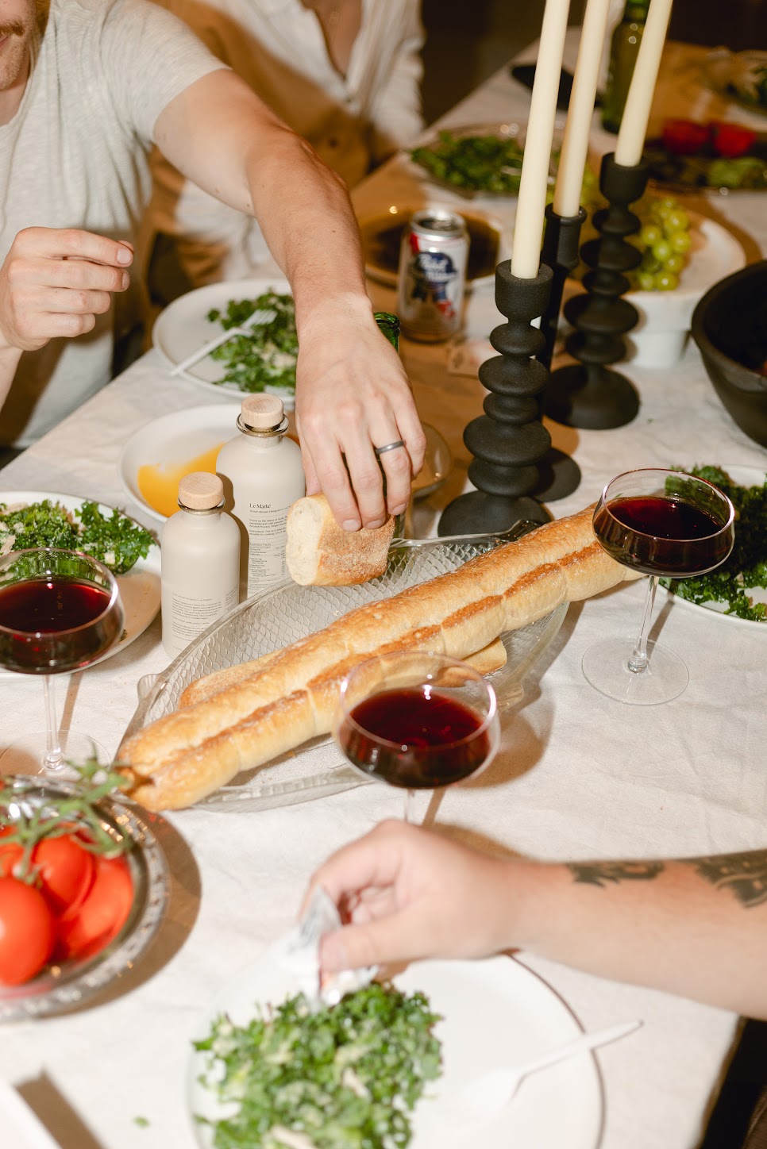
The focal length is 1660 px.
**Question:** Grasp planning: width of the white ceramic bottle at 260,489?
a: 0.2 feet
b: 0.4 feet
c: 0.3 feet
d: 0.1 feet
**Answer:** a

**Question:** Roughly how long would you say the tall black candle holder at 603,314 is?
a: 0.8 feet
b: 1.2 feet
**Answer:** a

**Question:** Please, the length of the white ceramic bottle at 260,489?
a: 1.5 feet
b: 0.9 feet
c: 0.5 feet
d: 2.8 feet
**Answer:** c

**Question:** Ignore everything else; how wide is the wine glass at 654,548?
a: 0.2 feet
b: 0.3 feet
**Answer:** b

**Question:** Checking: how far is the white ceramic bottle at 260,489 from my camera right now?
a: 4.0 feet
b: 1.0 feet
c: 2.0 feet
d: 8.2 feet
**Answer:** a

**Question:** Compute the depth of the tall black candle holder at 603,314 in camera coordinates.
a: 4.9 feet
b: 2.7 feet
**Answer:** a

